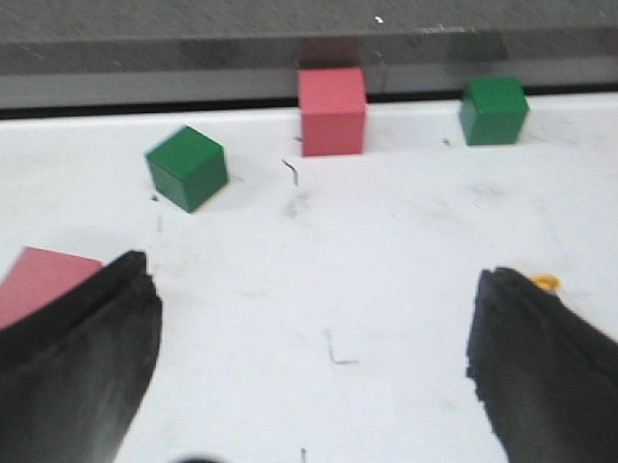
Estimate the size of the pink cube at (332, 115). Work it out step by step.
Real size ≈ 7.9 cm
Edge pixels: (331, 69), (334, 154)
Size in pixels = √((334 - 331)² + (154 - 69)²) = 85 px
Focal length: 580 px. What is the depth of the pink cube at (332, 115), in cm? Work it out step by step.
Depth = focal length · real size / size in pixels = 580 · 7.9 / 85 = 53.9 cm
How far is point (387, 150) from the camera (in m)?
0.562
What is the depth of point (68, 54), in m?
0.532
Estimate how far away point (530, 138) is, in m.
0.573
